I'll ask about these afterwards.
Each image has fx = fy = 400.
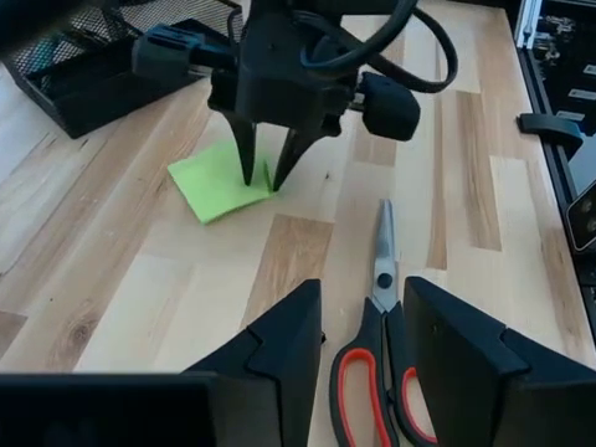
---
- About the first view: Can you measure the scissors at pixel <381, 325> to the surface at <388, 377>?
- ~1.3 inches.
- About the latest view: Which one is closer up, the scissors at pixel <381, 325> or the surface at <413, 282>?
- The surface at <413, 282>.
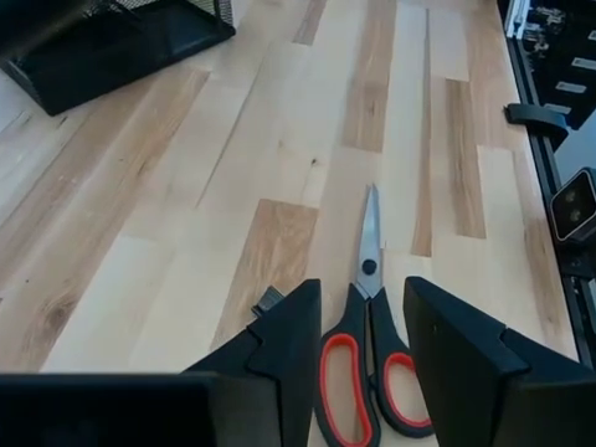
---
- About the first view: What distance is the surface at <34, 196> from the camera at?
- ~13.0 inches.
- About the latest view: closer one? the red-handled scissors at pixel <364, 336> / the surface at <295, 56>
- The red-handled scissors at pixel <364, 336>.
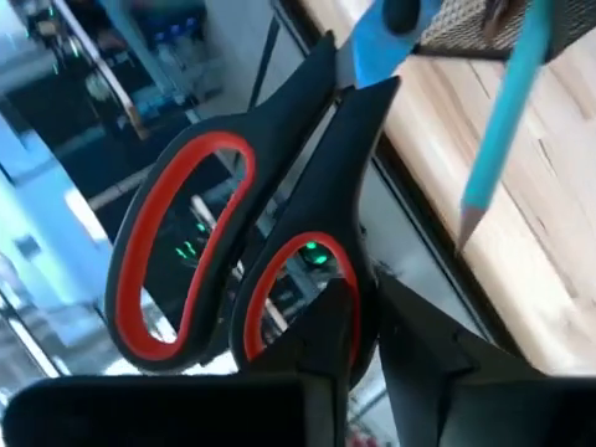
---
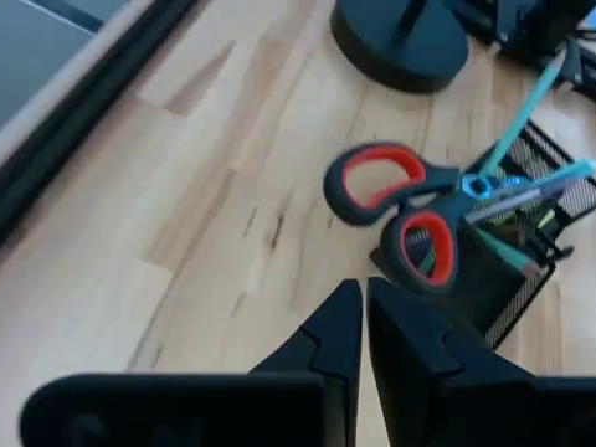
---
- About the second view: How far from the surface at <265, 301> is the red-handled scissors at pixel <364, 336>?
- ~2.6 inches.
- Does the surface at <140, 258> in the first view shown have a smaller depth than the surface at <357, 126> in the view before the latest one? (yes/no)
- No.
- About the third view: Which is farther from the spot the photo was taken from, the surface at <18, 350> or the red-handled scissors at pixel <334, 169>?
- The surface at <18, 350>.
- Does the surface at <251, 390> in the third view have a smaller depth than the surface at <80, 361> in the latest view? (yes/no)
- Yes.
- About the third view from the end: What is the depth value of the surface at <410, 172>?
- ~13.6 inches.
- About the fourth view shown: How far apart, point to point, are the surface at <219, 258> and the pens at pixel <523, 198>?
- ~8.5 inches.
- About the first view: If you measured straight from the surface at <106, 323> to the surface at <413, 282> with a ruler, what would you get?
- ~9.0 inches.
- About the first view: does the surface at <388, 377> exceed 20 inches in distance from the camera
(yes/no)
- No.
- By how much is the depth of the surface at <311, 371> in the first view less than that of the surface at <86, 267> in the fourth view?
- 6.6 inches.
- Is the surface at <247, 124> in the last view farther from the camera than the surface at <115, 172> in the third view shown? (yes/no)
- No.
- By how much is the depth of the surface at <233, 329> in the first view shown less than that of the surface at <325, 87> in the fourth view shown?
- 4.2 inches.
